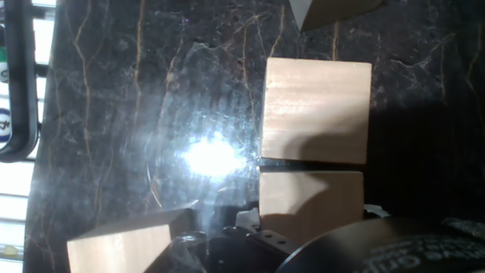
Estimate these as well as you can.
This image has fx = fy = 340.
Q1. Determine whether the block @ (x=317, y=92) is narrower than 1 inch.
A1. no

